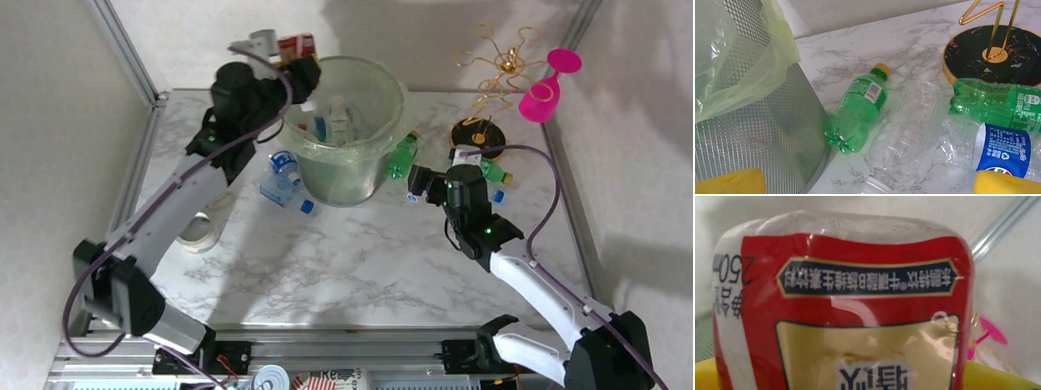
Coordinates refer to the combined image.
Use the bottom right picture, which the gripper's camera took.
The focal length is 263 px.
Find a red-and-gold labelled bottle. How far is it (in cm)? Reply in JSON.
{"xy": [842, 320], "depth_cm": 5.8}
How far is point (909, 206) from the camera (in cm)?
51.1
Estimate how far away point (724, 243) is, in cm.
6.2
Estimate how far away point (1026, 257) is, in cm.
64.7
